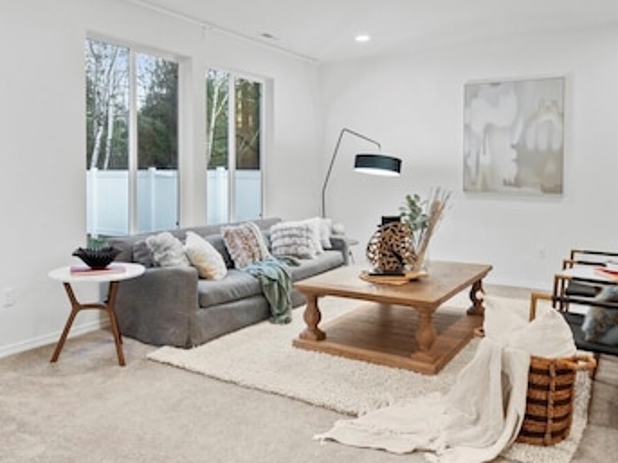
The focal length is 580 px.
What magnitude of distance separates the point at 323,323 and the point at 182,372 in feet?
4.46

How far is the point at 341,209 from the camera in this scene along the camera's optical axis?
24.0 feet

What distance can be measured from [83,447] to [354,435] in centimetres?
119

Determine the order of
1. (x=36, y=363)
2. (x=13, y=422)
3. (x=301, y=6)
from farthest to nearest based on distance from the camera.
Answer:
1. (x=301, y=6)
2. (x=36, y=363)
3. (x=13, y=422)

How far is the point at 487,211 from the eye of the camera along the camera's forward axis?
623 cm

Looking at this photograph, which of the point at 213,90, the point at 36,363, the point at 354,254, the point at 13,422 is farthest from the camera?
the point at 354,254

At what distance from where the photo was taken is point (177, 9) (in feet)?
15.9

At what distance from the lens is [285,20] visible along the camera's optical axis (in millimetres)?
5240

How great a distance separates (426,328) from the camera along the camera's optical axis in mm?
3606

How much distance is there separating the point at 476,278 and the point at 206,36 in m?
3.27

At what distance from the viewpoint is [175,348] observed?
3934 millimetres

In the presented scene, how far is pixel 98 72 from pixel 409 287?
9.64 feet

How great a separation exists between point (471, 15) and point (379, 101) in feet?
6.11

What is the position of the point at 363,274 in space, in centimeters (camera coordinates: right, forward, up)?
(38, 417, -30)

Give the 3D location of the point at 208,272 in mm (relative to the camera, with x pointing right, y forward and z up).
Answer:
(-746, 4320, -296)

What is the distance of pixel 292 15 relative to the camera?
5.06 metres

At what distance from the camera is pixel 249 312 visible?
4454mm

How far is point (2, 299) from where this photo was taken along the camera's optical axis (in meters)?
3.81

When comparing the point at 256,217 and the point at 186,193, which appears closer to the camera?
the point at 186,193

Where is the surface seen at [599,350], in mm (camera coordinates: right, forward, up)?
(1330, 2765, -536)

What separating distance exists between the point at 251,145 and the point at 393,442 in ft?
14.1

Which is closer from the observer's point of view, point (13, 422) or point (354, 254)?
point (13, 422)

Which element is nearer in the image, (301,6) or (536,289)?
(301,6)
